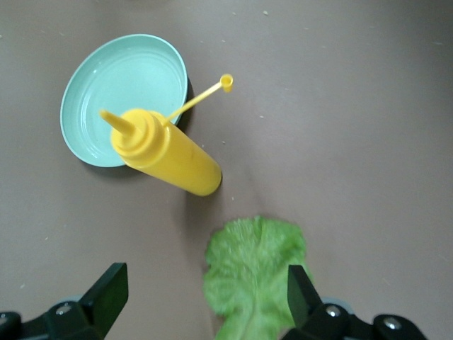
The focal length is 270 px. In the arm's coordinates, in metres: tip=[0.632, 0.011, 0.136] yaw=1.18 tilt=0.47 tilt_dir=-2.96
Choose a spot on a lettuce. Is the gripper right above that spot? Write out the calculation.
Lettuce: at (250, 254)
Where the gripper would land: (247, 261)
Gap right in the picture ≈ 0.004 m
Gap up in the picture ≈ 0.007 m
Picture right, in the arm's axes = (cos(yaw), sin(yaw)) = (cos(1.18), sin(1.18)) = (0.381, 0.925)
Picture up, in the arm's axes = (-sin(yaw), cos(yaw)) = (-0.925, 0.381)
Move = gap right · picture right + gap up · picture up = 0.004 · (0.381, 0.925) + 0.007 · (-0.925, 0.381) = (-0.005, 0.006) m
Target = tip + move = (0.632, 0.011) + (-0.005, 0.006) = (0.627, 0.017) m
Distance to move = √((-0.005)² + 0.006²) = 0.008 m
Lined up (within 0.02 m)? 0.008 < 0.02, so yes
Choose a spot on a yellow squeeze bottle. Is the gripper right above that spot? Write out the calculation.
Yellow squeeze bottle: at (150, 144)
Where the gripper would land: (247, 261)
Gap right in the picture ≈ -0.040 m
Gap up in the picture ≈ 0.082 m
Picture right, in the arm's axes = (cos(yaw), sin(yaw)) = (cos(1.18), sin(1.18)) = (0.381, 0.925)
Picture up, in the arm's axes = (-sin(yaw), cos(yaw)) = (-0.925, 0.381)
Move = gap right · picture right + gap up · picture up = -0.040 · (0.381, 0.925) + 0.082 · (-0.925, 0.381) = (-0.091, -0.006) m
Target = tip + move = (0.632, 0.011) + (-0.091, -0.006) = (0.541, 0.005) m
Distance to move = √((-0.091)² + (-0.006)²) = 0.091 m
Lined up (within 0.02 m)? 0.091 ≥ 0.02, so no
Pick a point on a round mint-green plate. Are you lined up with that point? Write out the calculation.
Round mint-green plate: at (134, 71)
Where the gripper would land: (247, 261)
Gap right in the picture ≈ -0.163 m
Gap up in the picture ≈ 0.265 m
Picture right, in the arm's axes = (cos(yaw), sin(yaw)) = (cos(1.18), sin(1.18)) = (0.381, 0.925)
Picture up, in the arm's axes = (-sin(yaw), cos(yaw)) = (-0.925, 0.381)
Move = gap right · picture right + gap up · picture up = -0.163 · (0.381, 0.925) + 0.265 · (-0.925, 0.381) = (-0.307, -0.050) m
Target = tip + move = (0.632, 0.011) + (-0.307, -0.050) = (0.325, -0.039) m
Distance to move = √((-0.307)² + (-0.050)²) = 0.311 m
Lined up (within 0.02 m)? 0.311 ≥ 0.02, so no
